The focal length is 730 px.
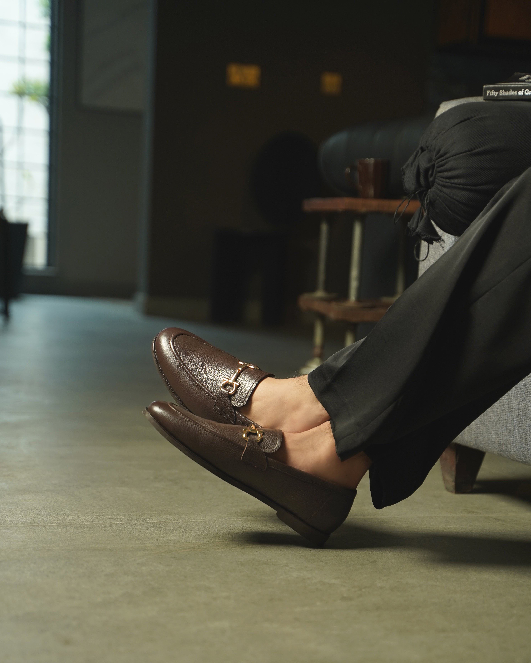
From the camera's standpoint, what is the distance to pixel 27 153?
6.47 meters

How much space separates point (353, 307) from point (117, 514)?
138cm

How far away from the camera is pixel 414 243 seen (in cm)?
230

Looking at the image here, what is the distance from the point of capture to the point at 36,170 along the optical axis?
256 inches

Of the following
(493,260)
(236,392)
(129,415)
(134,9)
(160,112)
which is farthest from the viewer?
(134,9)

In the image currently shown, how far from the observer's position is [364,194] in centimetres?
235

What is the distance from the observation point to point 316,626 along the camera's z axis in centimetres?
71

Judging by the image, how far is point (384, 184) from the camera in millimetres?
2319

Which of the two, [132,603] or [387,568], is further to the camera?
[387,568]

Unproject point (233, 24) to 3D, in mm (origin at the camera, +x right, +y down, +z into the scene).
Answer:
(-210, -2002, 4727)

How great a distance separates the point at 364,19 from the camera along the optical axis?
4.96 metres

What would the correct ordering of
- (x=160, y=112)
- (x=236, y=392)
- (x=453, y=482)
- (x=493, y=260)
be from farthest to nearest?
1. (x=160, y=112)
2. (x=453, y=482)
3. (x=236, y=392)
4. (x=493, y=260)

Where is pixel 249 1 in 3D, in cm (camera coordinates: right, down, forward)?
(-11, -216, 473)

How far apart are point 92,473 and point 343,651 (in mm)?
698

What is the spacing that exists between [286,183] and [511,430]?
3.96m

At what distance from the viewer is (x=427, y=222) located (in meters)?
1.07

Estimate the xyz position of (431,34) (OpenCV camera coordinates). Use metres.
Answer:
(1.16, -2.09, 5.10)

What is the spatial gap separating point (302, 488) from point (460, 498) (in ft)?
1.43

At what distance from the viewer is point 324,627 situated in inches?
27.8

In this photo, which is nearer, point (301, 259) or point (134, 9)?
point (301, 259)

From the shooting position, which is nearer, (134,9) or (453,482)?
(453,482)

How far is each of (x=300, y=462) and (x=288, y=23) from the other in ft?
14.7

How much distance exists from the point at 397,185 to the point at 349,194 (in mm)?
393
